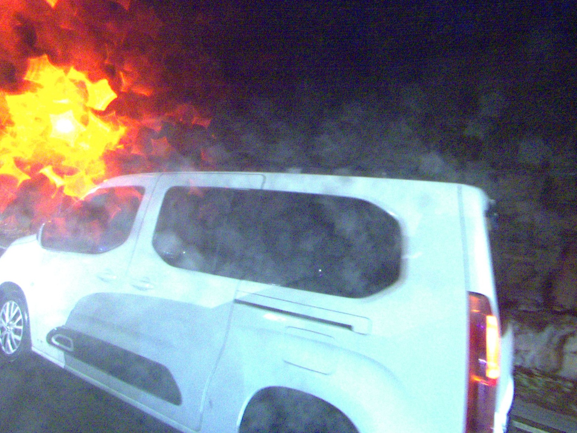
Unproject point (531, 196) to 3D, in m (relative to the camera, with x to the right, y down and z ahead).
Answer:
(3.18, -0.25, 4.59)

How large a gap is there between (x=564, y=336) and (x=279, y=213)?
4.12 meters

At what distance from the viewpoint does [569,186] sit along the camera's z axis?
4.37 m

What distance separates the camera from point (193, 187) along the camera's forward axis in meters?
2.33

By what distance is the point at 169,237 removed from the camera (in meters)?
2.13

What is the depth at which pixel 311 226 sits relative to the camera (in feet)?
5.91

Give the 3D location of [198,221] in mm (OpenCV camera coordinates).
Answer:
(-562, 28, 2240)

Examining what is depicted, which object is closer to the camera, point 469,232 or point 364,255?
point 469,232

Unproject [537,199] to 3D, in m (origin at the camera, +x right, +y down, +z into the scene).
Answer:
(3.23, -0.21, 4.55)

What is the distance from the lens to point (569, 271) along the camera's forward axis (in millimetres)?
4163

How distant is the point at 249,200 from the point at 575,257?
14.0 feet

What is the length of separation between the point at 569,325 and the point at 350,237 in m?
3.99

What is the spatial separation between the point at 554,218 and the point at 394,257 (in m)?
4.08

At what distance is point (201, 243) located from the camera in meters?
2.31

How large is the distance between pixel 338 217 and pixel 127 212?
5.38ft

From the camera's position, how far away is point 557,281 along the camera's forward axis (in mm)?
4287

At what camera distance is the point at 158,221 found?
2.40 meters

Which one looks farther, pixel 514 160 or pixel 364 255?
pixel 514 160

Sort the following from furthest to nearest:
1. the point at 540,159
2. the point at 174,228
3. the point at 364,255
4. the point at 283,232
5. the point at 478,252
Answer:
the point at 540,159 → the point at 174,228 → the point at 283,232 → the point at 364,255 → the point at 478,252

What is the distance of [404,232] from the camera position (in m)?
1.49

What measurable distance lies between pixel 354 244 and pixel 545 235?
3.99 m

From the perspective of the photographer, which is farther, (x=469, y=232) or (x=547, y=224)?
(x=547, y=224)

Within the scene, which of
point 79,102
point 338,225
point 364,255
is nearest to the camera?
point 364,255
